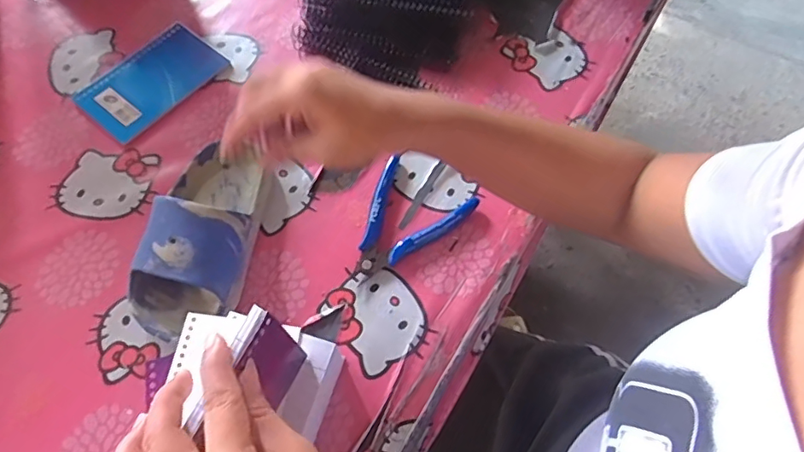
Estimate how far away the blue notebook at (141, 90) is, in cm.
53.2
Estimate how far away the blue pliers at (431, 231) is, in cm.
44.8
